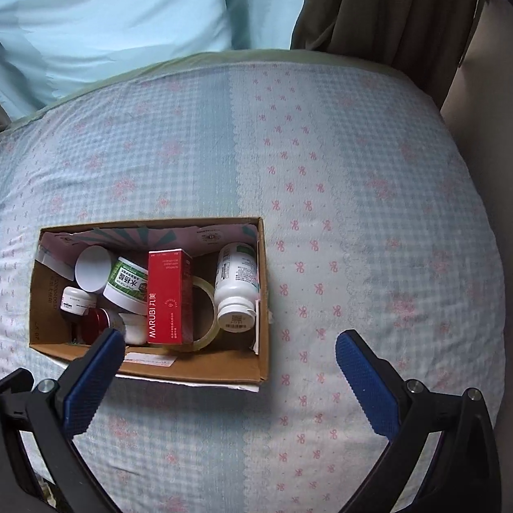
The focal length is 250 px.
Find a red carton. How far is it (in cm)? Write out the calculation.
Pixel: (169, 268)
Edge pixels: (169, 250), (170, 344)
Span in the image = √((170 - 169)² + (344 - 250)²) = 94 px
Real span ≈ 10.4 cm
Distance = focal length · real span / span in the image = 250 · 10.4 / 94 = 27.7 cm
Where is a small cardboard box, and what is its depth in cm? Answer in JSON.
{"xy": [235, 358], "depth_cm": 27.5}
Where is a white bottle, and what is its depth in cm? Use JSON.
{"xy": [235, 286], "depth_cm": 25.9}
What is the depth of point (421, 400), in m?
0.056
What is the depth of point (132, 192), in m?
0.394
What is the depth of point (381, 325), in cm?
29.7
